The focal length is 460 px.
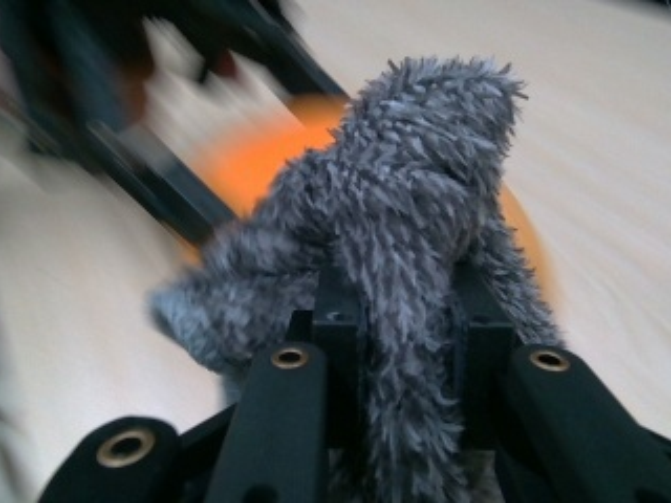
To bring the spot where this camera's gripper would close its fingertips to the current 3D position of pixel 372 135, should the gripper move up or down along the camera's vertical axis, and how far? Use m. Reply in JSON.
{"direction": "up", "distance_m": 0.028}

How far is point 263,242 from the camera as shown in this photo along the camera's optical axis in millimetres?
94

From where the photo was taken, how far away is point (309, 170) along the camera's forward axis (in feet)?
0.300

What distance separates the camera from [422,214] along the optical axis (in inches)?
3.17

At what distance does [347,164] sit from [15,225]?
0.877ft

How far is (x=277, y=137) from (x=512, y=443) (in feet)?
0.937

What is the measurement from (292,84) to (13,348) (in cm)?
17.8

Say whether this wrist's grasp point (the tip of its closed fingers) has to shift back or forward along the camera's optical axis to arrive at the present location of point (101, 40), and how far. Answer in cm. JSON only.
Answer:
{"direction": "forward", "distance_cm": 3.8}

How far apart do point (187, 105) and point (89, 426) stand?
248 mm

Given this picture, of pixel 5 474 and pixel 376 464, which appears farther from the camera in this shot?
pixel 5 474

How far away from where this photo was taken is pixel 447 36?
0.421m

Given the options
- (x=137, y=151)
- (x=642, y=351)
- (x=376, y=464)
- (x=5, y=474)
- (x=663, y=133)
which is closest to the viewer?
(x=376, y=464)

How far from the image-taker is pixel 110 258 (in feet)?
0.826

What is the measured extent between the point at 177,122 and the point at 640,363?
323 mm

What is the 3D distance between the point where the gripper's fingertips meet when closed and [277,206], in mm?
34

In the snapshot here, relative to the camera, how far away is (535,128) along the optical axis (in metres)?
0.315

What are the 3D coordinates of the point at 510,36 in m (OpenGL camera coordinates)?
(0.163, 0.199, -0.416)

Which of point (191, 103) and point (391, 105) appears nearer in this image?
point (391, 105)

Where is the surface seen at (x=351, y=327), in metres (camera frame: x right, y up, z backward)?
(0.003, -0.012, -0.072)

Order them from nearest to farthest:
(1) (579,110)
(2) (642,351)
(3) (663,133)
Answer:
(2) (642,351)
(3) (663,133)
(1) (579,110)

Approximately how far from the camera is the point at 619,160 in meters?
0.288

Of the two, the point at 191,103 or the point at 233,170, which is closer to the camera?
the point at 233,170

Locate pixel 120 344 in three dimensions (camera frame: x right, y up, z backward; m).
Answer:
(-0.100, -0.043, -0.214)

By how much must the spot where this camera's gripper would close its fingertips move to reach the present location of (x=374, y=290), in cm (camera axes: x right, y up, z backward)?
(-0.5, 0.0, 3.3)

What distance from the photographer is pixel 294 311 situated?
89 mm

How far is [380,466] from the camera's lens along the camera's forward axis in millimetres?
72
